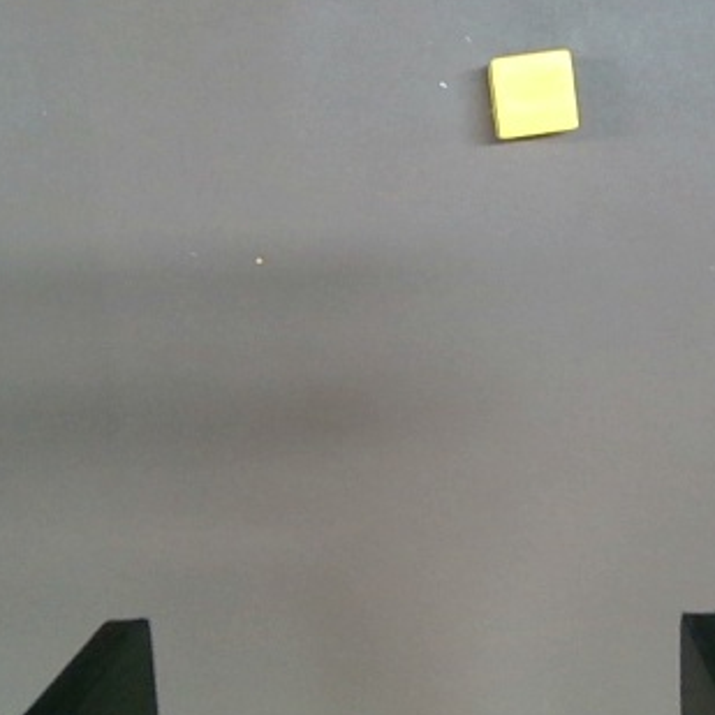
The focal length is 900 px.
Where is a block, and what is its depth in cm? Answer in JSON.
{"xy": [531, 93], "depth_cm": 55.8}
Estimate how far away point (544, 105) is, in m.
0.560
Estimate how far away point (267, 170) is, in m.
0.601
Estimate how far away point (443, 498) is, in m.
0.653
